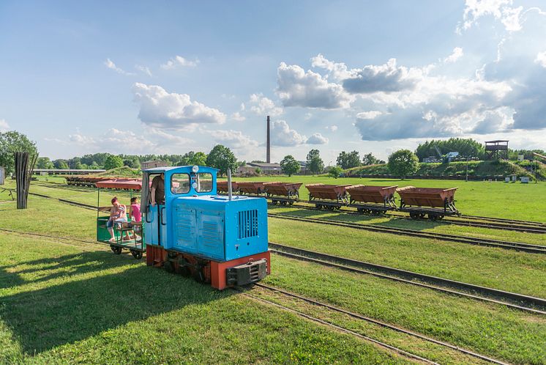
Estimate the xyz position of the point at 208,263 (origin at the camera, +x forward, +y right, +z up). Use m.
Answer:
(7.98, -1.56, -1.97)

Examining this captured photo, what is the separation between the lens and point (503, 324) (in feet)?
20.8

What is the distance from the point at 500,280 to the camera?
349 inches

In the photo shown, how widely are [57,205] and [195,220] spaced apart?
22371 millimetres

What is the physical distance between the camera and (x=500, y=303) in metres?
7.35

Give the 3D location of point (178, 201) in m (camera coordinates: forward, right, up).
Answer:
(8.88, -2.55, -0.53)

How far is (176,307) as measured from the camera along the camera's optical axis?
682 cm

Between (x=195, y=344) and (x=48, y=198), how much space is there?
33.7 m

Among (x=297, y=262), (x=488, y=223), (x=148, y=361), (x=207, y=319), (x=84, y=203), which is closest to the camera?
(x=148, y=361)

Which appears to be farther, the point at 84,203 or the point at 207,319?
the point at 84,203

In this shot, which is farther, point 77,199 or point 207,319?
point 77,199

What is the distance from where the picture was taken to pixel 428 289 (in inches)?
324

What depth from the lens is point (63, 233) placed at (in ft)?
49.2

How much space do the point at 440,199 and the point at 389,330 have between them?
1501 cm

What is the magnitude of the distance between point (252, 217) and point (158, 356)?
3.90 metres

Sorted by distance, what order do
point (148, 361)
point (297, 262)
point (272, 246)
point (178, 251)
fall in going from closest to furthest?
point (148, 361) < point (178, 251) < point (297, 262) < point (272, 246)

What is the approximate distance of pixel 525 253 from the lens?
37.5 ft

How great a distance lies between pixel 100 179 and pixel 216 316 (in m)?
49.2

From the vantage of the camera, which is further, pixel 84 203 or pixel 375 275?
pixel 84 203

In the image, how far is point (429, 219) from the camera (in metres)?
19.1

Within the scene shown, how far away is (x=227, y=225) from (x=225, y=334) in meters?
2.57

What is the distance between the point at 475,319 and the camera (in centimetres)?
652

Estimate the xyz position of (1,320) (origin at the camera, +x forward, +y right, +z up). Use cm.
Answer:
(621, -513, -261)
